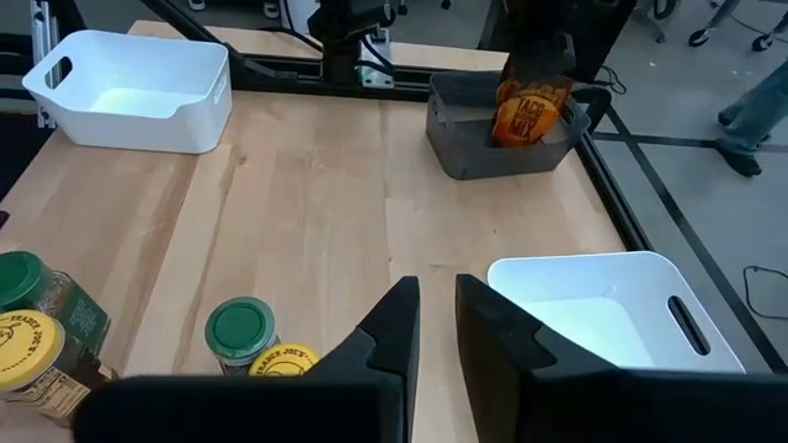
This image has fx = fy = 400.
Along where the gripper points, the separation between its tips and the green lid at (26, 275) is 0.14 m.
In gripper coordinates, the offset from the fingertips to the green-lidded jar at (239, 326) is 0.12 m to the left, 0.10 m down and 0.13 m forward.
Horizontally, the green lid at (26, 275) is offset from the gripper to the left.
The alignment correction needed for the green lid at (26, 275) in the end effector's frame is 0.26 m to the left and 0.07 m down.
